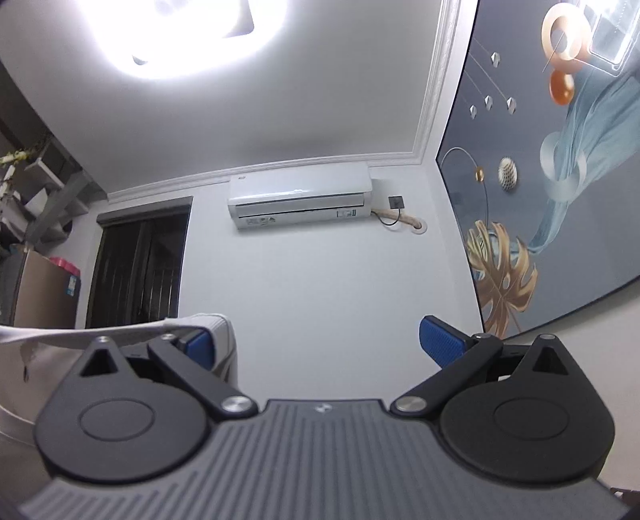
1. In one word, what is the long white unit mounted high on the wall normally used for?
Cooling
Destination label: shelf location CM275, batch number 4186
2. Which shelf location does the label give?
The label gives shelf location CM275.
3. Does the spot at pixel (267, 105) appear closer to the camera than the spot at pixel (239, 159) in this picture? Return JSON.
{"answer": true}
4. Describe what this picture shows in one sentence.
A dark gripper with blue pads points up into a room with a white air conditioner on the wall, a dark doorway, a bright ceiling light and a large decorative picture on the right.
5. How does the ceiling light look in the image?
Very bright and overexposed.
